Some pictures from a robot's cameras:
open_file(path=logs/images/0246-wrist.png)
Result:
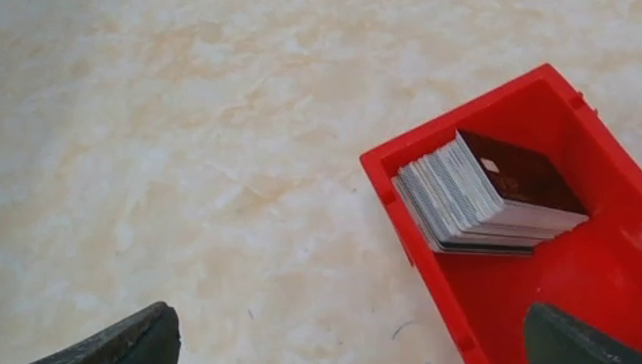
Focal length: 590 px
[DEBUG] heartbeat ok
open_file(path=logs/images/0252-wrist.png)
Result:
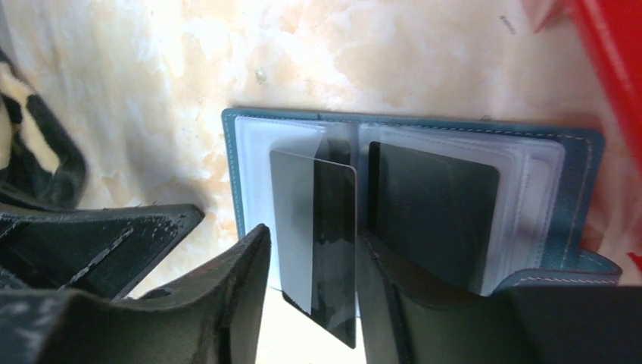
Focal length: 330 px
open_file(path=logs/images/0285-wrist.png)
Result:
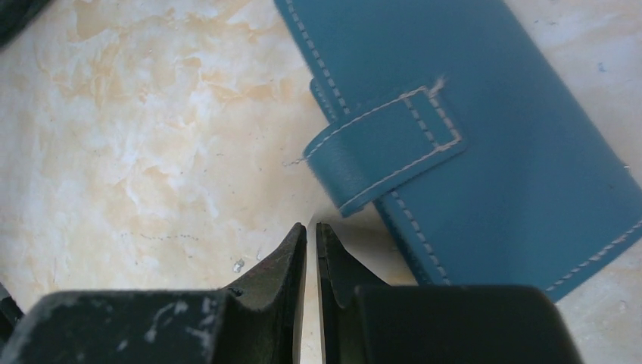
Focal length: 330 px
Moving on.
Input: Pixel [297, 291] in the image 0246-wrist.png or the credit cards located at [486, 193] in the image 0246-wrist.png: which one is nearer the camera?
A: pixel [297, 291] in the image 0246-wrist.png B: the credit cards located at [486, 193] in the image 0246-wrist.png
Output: B: the credit cards located at [486, 193] in the image 0246-wrist.png
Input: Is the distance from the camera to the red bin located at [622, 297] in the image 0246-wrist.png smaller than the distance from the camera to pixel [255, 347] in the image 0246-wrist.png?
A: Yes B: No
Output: A: Yes
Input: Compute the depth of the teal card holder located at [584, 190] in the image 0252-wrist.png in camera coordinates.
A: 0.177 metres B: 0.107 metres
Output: B: 0.107 metres
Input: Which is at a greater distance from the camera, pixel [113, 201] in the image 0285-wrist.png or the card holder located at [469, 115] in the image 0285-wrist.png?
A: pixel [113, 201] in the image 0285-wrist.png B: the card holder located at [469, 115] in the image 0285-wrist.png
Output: A: pixel [113, 201] in the image 0285-wrist.png
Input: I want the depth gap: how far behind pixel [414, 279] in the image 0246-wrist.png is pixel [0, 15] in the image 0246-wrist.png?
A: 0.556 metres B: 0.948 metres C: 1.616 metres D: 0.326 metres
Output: D: 0.326 metres
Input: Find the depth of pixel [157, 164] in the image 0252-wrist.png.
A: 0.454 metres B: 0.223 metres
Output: B: 0.223 metres
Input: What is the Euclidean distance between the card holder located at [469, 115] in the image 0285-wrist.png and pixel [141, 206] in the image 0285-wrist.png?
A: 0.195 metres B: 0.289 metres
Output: A: 0.195 metres
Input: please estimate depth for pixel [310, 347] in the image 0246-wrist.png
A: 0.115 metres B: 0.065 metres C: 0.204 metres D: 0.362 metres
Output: D: 0.362 metres
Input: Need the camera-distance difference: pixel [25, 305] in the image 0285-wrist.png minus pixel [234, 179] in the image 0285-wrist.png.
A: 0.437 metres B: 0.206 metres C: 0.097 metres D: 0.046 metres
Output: C: 0.097 metres
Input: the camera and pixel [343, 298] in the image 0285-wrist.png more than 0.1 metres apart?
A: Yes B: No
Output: B: No
